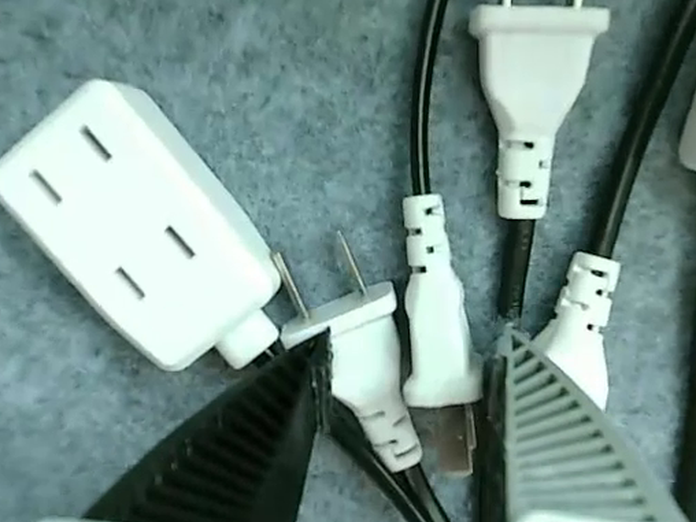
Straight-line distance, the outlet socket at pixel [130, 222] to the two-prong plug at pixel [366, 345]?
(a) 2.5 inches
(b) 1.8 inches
(b) 1.8 inches
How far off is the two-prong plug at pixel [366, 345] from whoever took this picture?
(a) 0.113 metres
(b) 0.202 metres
(a) 0.113 metres
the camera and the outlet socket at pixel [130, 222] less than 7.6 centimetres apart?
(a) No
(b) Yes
(a) No
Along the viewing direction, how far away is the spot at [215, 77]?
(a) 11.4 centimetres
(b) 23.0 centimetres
(a) 11.4 centimetres
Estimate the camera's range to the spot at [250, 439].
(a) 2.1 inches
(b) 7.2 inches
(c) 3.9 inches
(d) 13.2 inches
(c) 3.9 inches
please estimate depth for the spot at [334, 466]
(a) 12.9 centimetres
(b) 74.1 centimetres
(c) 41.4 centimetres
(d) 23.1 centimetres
(a) 12.9 centimetres
